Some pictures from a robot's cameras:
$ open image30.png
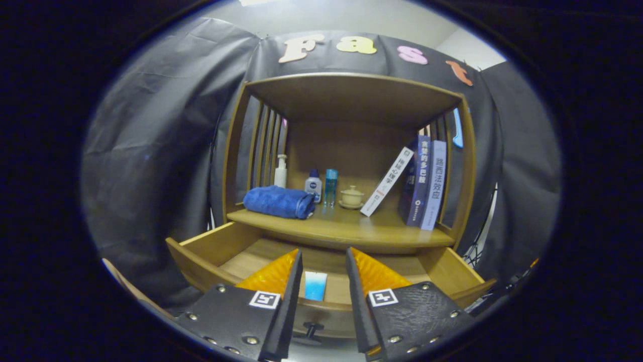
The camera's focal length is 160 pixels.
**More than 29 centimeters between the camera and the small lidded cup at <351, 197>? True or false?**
True

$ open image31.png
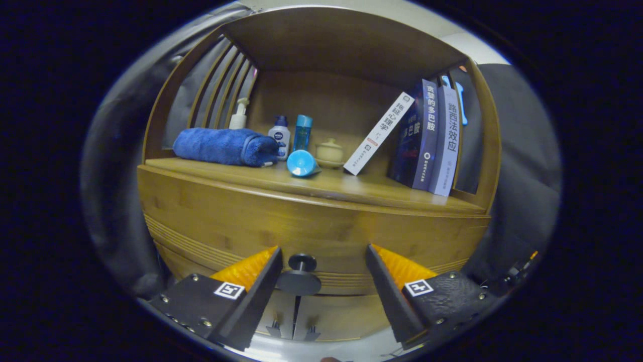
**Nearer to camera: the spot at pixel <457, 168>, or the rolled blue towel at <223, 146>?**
The rolled blue towel at <223, 146>

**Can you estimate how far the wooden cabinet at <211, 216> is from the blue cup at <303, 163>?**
12.4 centimeters

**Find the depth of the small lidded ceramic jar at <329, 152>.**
38.0 centimeters

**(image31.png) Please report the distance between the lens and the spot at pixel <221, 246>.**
14.3 centimeters

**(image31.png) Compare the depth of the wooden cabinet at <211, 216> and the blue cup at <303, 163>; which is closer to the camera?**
The wooden cabinet

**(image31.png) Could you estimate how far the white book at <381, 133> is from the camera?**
30.5 centimeters

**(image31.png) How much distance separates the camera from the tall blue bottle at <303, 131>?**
38.7 centimeters

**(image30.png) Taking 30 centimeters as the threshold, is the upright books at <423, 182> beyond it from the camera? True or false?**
True

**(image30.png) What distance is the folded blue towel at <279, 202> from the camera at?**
37.8 centimeters

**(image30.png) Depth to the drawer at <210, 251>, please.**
26.3 centimeters

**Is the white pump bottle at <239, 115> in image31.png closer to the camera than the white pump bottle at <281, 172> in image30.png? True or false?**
True

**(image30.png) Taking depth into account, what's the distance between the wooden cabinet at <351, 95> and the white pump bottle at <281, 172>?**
37.3 centimeters

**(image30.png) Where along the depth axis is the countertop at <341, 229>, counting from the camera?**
34.9 centimeters

